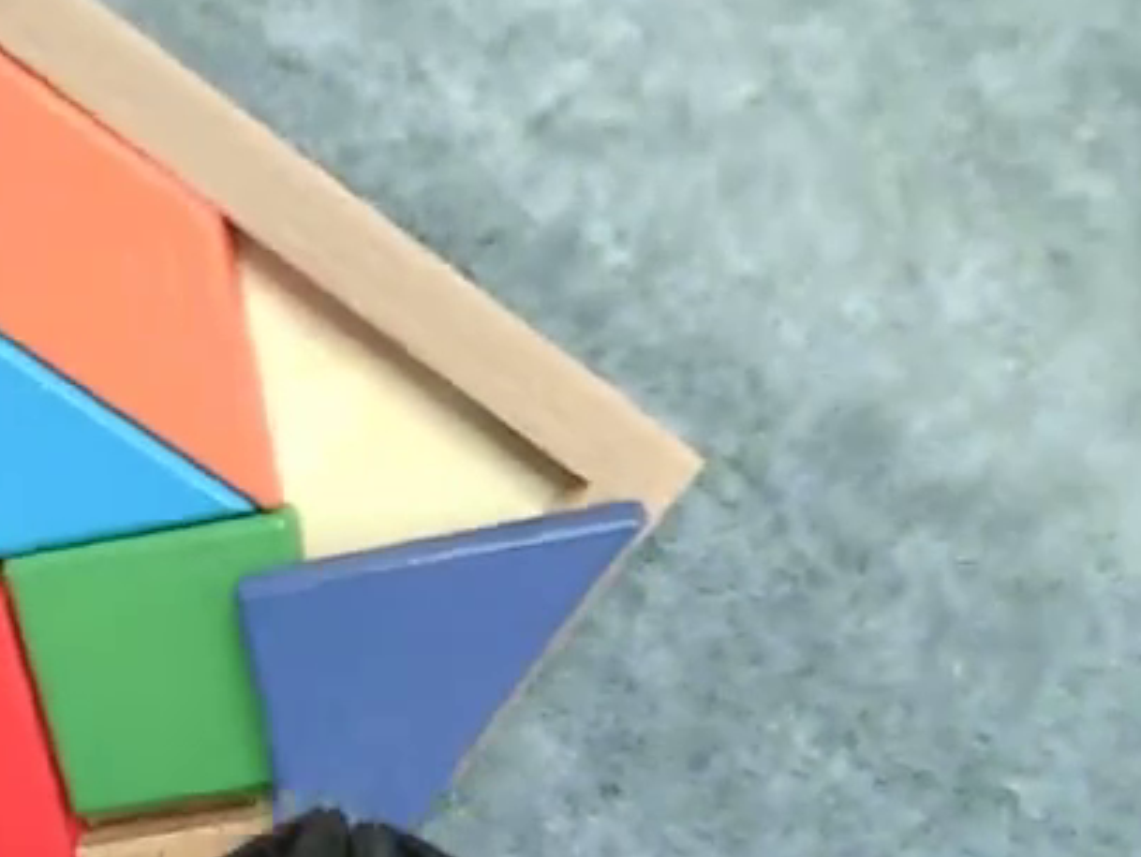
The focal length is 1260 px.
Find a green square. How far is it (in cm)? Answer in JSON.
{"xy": [130, 622], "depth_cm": 15.4}
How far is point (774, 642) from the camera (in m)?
0.165
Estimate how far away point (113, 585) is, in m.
0.153
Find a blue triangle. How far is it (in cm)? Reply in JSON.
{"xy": [54, 470], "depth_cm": 14.9}
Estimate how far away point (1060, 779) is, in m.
0.170
